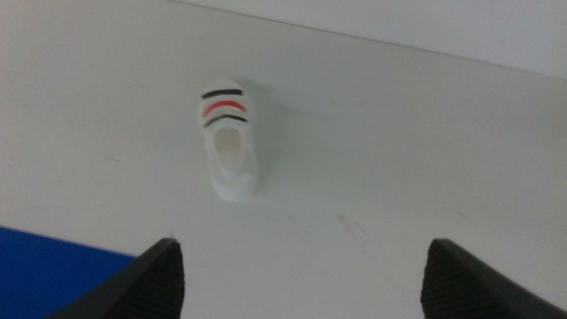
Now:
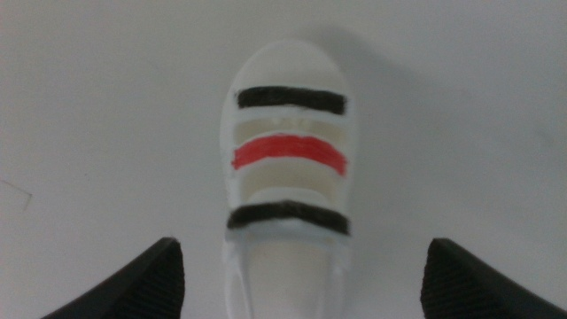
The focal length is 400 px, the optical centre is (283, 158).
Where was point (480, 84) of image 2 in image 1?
[319, 97]
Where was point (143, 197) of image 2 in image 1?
[182, 161]
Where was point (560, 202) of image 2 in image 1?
[365, 136]
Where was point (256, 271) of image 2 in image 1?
[237, 186]
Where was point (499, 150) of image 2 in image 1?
[333, 120]
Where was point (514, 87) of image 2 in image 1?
[333, 96]
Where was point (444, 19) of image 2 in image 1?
[299, 76]
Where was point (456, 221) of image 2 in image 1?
[322, 150]
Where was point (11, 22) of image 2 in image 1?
[119, 101]
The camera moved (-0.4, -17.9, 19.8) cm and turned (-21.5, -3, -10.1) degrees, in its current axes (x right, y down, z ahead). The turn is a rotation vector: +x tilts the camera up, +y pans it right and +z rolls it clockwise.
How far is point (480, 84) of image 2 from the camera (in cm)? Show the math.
In image 1: (319, 97)
Lens distortion: small
Without the rotation = (319, 97) rotated by (21.5, 3, 10.1) degrees = (373, -64)
Parallax in y = -64 - 84 = -148 px
Pixels from centre = -64 - 158 = -222 px
Depth = (focal length × move down - pixels from centre × move ahead) / parallax = (400 × (-17.9) - (-222) × 19.8) / (-148) = (-7160 - (-4395.6)) / (-148) = -2764.4 / (-148) = 18.7 cm
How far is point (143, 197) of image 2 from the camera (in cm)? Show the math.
In image 1: (182, 161)
Lens distortion: small
Without the rotation = (182, 161) rotated by (21.5, 3, 10.1) degrees = (212, -12)
Parallax in y = -12 - 197 = -209 px
Pixels from centre = -12 - 158 = -170 px
Depth = (focal length × move down - pixels from centre × move ahead) / parallax = (400 × (-17.9) - (-170) × 19.8) / (-209) = (-7160 - (-3366)) / (-209) = -3794 / (-209) = 18.2 cm
